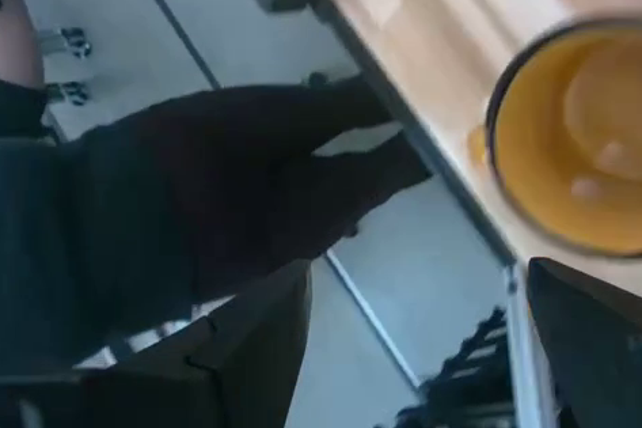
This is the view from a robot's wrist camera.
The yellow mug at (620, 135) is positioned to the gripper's right.
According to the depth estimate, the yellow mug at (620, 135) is 27.2 cm from the camera.
